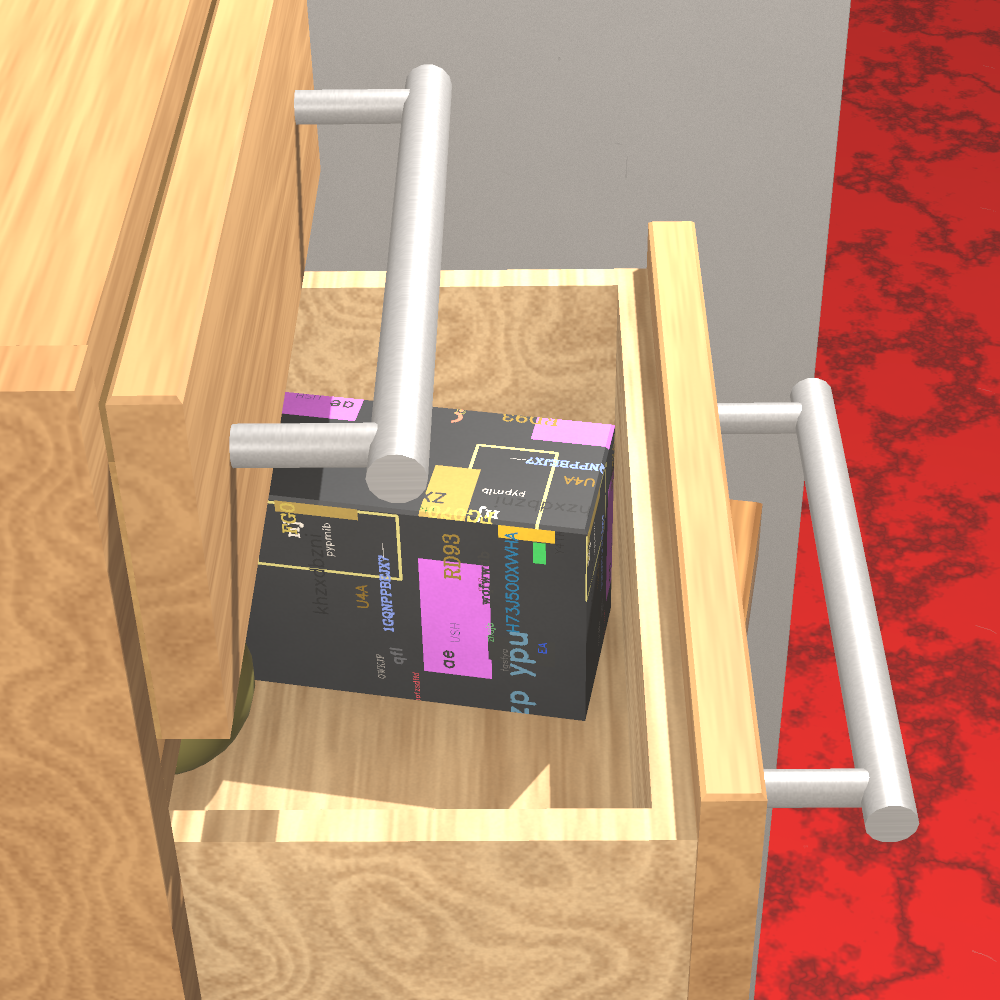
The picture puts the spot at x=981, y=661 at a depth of 168 cm.
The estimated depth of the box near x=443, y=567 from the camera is 46 cm.
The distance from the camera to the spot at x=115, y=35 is 38 cm.
